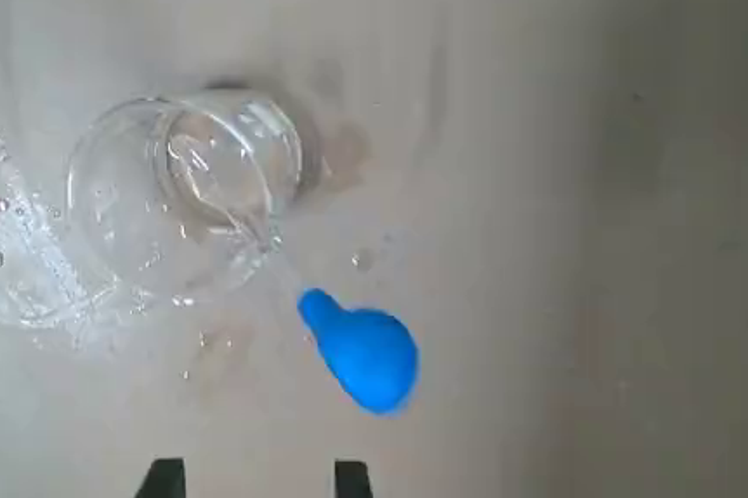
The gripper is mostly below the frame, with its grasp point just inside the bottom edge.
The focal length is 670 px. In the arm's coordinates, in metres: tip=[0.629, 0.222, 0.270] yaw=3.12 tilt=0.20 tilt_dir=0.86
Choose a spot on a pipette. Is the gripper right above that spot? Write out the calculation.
Pipette: at (360, 353)
Spot straight below the gripper: (316, 315)
Offset right in the picture ≈ 0.019 m
Offset up in the picture ≈ 0.009 m, after correcting for the viewing angle (in raw pixels, the point is below the landing spot)
Picture right, in the arm's axes = (cos(yaw), sin(yaw)) = (cos(3.12), sin(3.12)) = (-1.000, 0.022)
Picture up, in the arm's axes = (-sin(yaw), cos(yaw)) = (-0.022, -1.000)
Move = offset right * picture right + offset up * picture up = 0.019 * (-1.000, 0.022) + 0.009 * (-0.022, -1.000) = (-0.019, -0.009) m
New position = tip + move = (0.629, 0.222) + (-0.019, -0.009) = (0.610, 0.213) m
Distance to move = sqrt((-0.019)^2 + (-0.009)^2) = 0.021 m
Lined up (within 0.02 m)? 0.021 >= 0.02, so no
